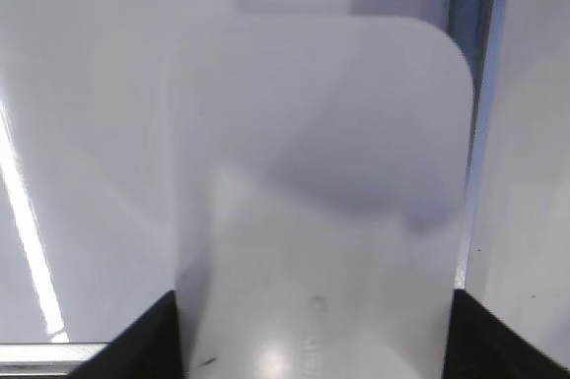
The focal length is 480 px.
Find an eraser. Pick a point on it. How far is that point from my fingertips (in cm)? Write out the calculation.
Where the fingertips would meet: pixel (313, 319), depth ≈ 12.1 cm
Eraser: pixel (320, 226), depth ≈ 9.8 cm
Forward = object depth - fingertip depth = 9.8 - 12.1 = -2.3 cm
Right of the fingertips ≈ 0.2 cm
Down from the fingertips ≈ -2.4 cm
Distance = √(forward² + right² + down²) = √((-2.3)² + 0.2² + (-2.4)²) = 3.3 cm
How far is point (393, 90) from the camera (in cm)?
9.0
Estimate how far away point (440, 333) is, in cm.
11.0
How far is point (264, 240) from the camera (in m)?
0.098
